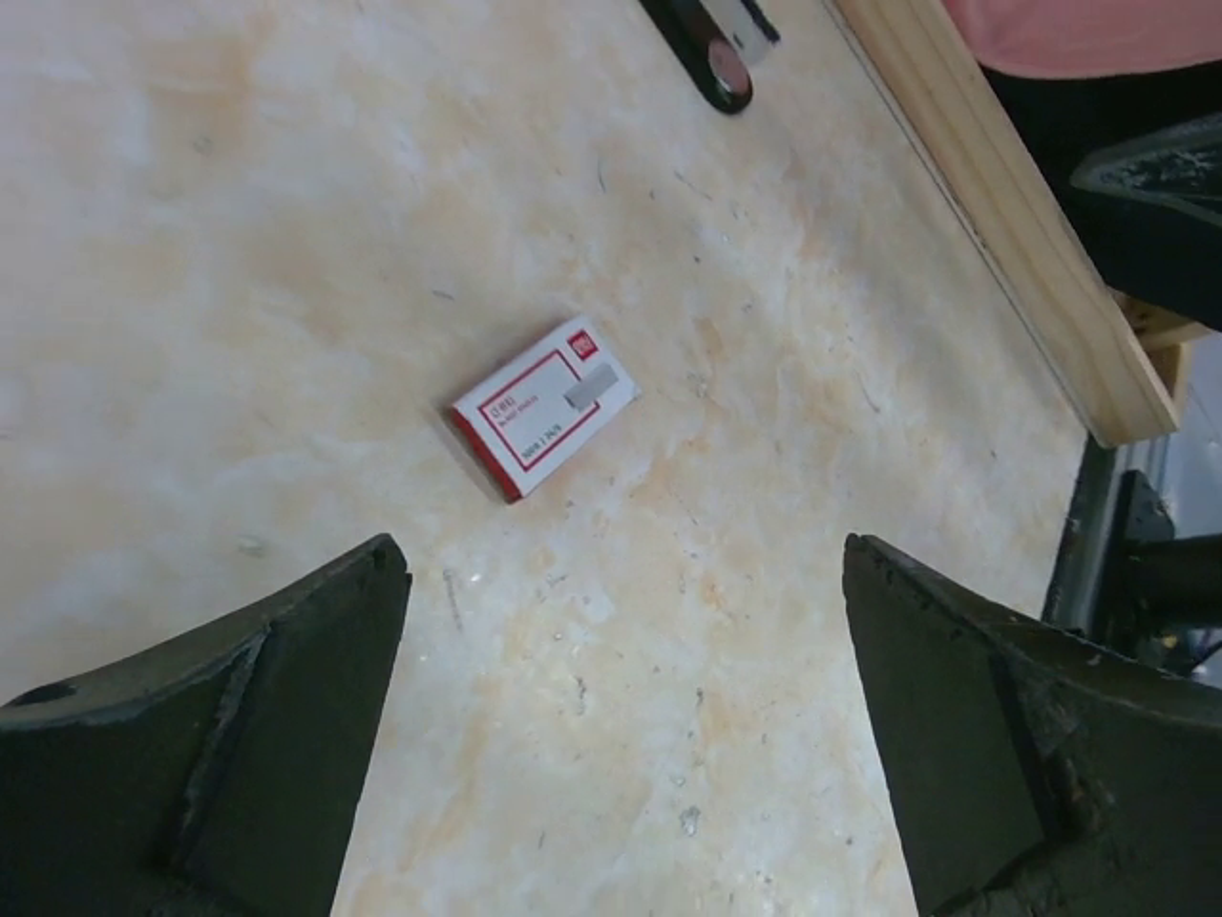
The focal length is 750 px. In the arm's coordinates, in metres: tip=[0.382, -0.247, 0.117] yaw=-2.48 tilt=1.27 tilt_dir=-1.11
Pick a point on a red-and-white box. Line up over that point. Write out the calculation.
Red-and-white box: pixel (554, 396)
Spot straight below the gripper: (448, 616)
Error right in the picture: about 0.028 m
Error up in the picture: about 0.077 m
Picture right, in the arm's axes = (cos(yaw), sin(yaw)) = (cos(-2.48), sin(-2.48)) = (-0.789, -0.614)
Picture up, in the arm's axes = (-sin(yaw), cos(yaw)) = (0.614, -0.789)
Move = error right * picture right + error up * picture up = 0.028 * (-0.789, -0.614) + 0.077 * (0.614, -0.789) = (0.025, -0.078) m
Target = tip + move = (0.382, -0.247) + (0.025, -0.078) = (0.407, -0.325) m
Distance to move = sqrt(0.025^2 + (-0.078)^2) = 0.082 m
Lined up to begin with (within 0.02 m)? 0.082 >= 0.02, so no
